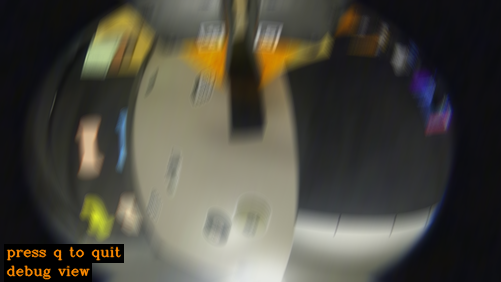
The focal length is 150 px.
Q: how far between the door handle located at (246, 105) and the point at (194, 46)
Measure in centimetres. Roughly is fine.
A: approx 7 cm
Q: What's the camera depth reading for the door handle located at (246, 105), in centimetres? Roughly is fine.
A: Close to 12 cm.
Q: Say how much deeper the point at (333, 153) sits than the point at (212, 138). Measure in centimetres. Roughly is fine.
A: Estimated 62 cm.
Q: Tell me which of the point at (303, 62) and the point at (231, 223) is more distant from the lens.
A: The point at (303, 62), it's more distant.
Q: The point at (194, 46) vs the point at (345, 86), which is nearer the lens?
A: I'd say the point at (194, 46).
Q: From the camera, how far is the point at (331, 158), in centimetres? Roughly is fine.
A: The point at (331, 158) sits about 80 cm away.
